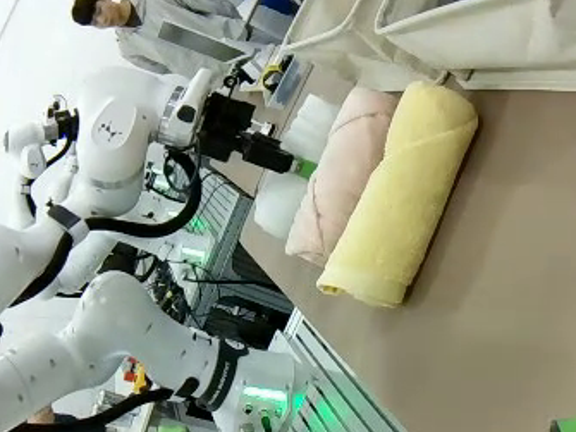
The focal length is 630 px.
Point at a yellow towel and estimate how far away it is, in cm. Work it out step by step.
Position in the image: (380, 252)
Endpoints: (357, 299), (452, 91)
Size in the image = √((452 - 357)² + (299 - 91)²) = 229 px
Actual size ≈ 21.0 cm
Depth = focal length × actual size / size in the image = 630 × 21.0 / 229 = 57.8 cm
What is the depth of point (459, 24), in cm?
45.3
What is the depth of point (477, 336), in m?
0.49
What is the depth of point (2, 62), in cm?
422.6
